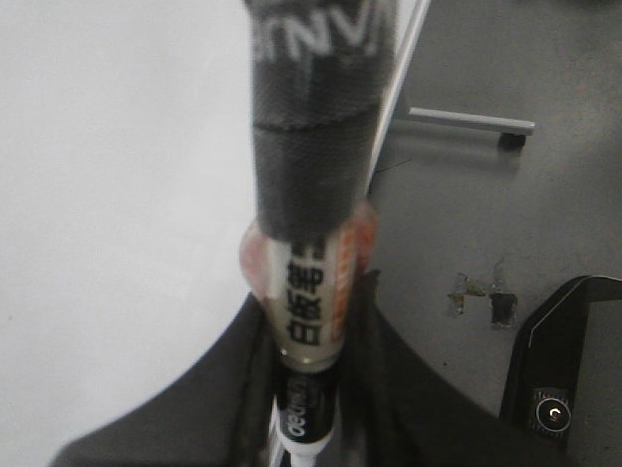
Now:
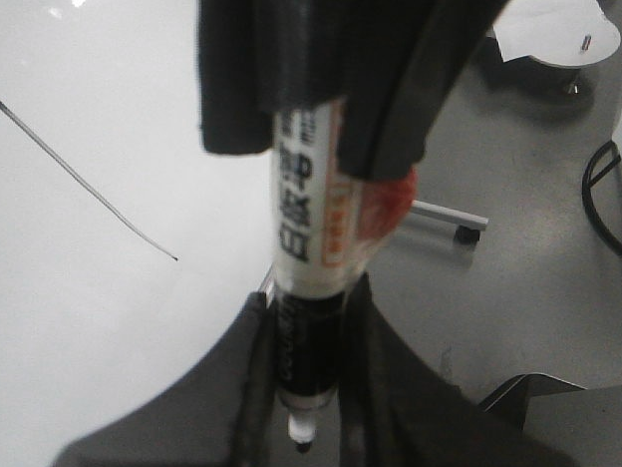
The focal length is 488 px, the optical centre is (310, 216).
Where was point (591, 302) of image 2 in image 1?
out of view
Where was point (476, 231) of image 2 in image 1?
[522, 136]
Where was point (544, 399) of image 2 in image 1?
[608, 306]
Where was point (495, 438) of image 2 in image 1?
on the gripper
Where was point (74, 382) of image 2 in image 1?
hidden
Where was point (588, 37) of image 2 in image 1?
out of view
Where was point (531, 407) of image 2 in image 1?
[594, 313]
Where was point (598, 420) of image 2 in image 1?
out of view
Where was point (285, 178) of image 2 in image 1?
moved
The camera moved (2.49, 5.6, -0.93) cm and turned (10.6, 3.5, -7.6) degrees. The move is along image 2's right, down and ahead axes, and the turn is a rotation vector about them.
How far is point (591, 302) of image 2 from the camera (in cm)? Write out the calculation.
Match in image 1: out of view, so can't triangulate
Estimated depth ≈ 113.2 cm
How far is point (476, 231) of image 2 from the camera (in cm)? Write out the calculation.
Match in image 1: (522, 136)
Lens distortion: small
With the camera's turn undone = (522, 136) rotated by (-10.6, -3.5, 7.6) degrees = (488, 253)
Shift in y = 253 - 231 = 22 px
Pixels from centre = 253 - 216 = 37 px
Depth = (focal length · move down - pixels from centre · move ahead) / shift = (488 · 5.6 - 37 · (-0.93)) / 22 = (2732.8 - (-34.41)) / 22 = 2767.21 / 22 = 125.8 cm
